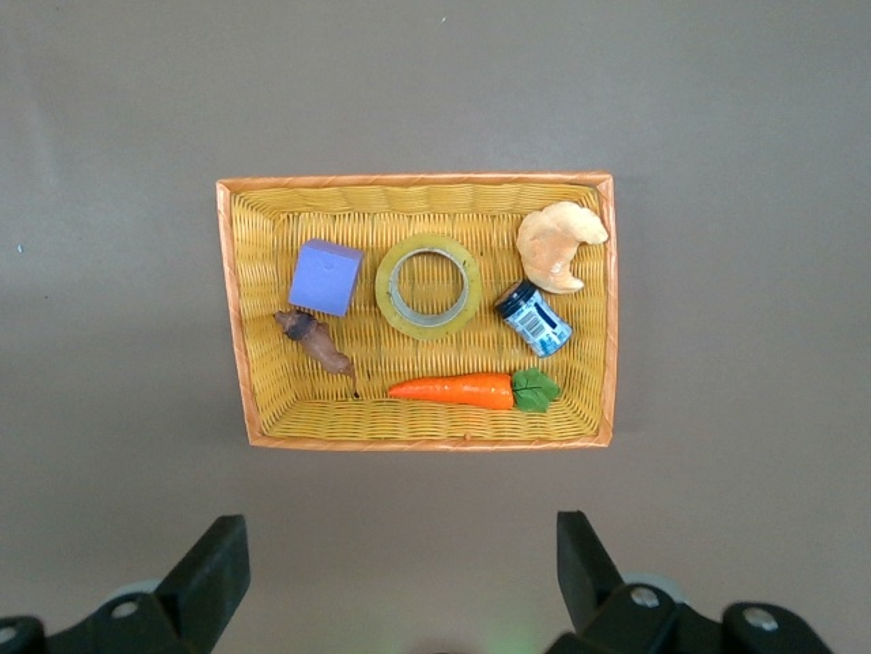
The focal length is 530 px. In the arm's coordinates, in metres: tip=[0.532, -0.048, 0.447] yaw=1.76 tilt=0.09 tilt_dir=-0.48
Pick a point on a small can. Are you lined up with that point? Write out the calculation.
Small can: pixel (521, 307)
Where the gripper would land: (445, 313)
Offset right in the picture ≈ 0.080 m
Offset up in the picture ≈ 0.009 m
Picture right, in the arm's axes = (cos(yaw), sin(yaw)) = (cos(1.76), sin(1.76)) = (-0.188, 0.982)
Picture up, in the arm's axes = (-sin(yaw), cos(yaw)) = (-0.982, -0.188)
Move = offset right · picture right + offset up · picture up = 0.080 · (-0.188, 0.982) + 0.009 · (-0.982, -0.188) = (-0.024, 0.077) m
New position = tip + move = (0.532, -0.048) + (-0.024, 0.077) = (0.508, 0.029) m
Length of the move = √((-0.024)² + 0.077²) = 0.081 m
Lined up (within 0.02 m)? 0.081 ≥ 0.02, so no
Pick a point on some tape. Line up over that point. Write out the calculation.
Tape: pixel (422, 326)
Where the gripper would land: (445, 313)
Offset right in the picture ≈ -0.024 m
Offset up in the picture ≈ -0.011 m
Picture right, in the arm's axes = (cos(yaw), sin(yaw)) = (cos(1.76), sin(1.76)) = (-0.188, 0.982)
Picture up, in the arm's axes = (-sin(yaw), cos(yaw)) = (-0.982, -0.188)
Move = offset right · picture right + offset up · picture up = -0.024 · (-0.188, 0.982) + (-0.011) · (-0.982, -0.188) = (0.015, -0.021) m
New position = tip + move = (0.532, -0.048) + (0.015, -0.021) = (0.547, -0.069) m
Length of the move = √(0.015² + (-0.021)²) = 0.026 m
Lined up already (within 0.02 m)? 0.026 ≥ 0.02, so no
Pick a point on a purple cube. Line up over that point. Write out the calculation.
Purple cube: pixel (328, 266)
Where the gripper would land: (445, 313)
Offset right in the picture ≈ -0.116 m
Offset up in the picture ≈ 0.055 m
Picture right, in the arm's axes = (cos(yaw), sin(yaw)) = (cos(1.76), sin(1.76)) = (-0.188, 0.982)
Picture up, in the arm's axes = (-sin(yaw), cos(yaw)) = (-0.982, -0.188)
Move = offset right · picture right + offset up · picture up = -0.116 · (-0.188, 0.982) + 0.055 · (-0.982, -0.188) = (-0.032, -0.124) m
New position = tip + move = (0.532, -0.048) + (-0.032, -0.124) = (0.500, -0.172) m
Length of the move = √((-0.032)² + (-0.124)²) = 0.128 m
Lined up already (within 0.02 m)? 0.128 ≥ 0.02, so no
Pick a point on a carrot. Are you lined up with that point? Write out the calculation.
Carrot: pixel (482, 388)
Where the gripper would land: (445, 313)
Offset right in the picture ≈ 0.040 m
Offset up in the picture ≈ -0.085 m
Picture right, in the arm's axes = (cos(yaw), sin(yaw)) = (cos(1.76), sin(1.76)) = (-0.188, 0.982)
Picture up, in the arm's axes = (-sin(yaw), cos(yaw)) = (-0.982, -0.188)
Move = offset right · picture right + offset up · picture up = 0.040 · (-0.188, 0.982) + (-0.085) · (-0.982, -0.188) = (0.076, 0.055) m
New position = tip + move = (0.532, -0.048) + (0.076, 0.055) = (0.608, 0.007) m
Length of the move = √(0.076² + 0.055²) = 0.094 m
Lined up (within 0.02 m)? 0.094 ≥ 0.02, so no
